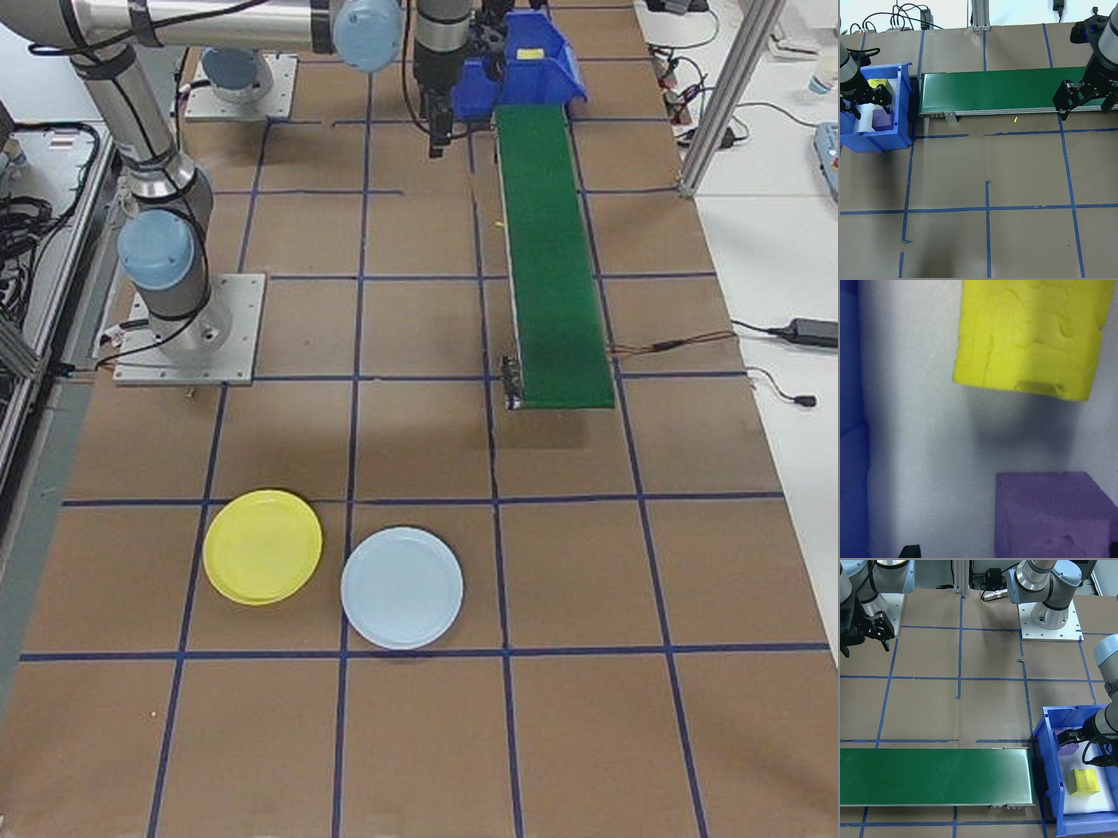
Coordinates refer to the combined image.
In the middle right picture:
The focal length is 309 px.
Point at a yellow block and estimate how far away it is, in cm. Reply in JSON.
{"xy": [1030, 337], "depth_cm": 12.2}
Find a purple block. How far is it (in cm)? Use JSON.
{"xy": [1053, 539], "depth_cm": 14.8}
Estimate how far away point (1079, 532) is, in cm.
14.8
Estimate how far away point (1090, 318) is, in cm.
12.1
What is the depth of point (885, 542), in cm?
21.1
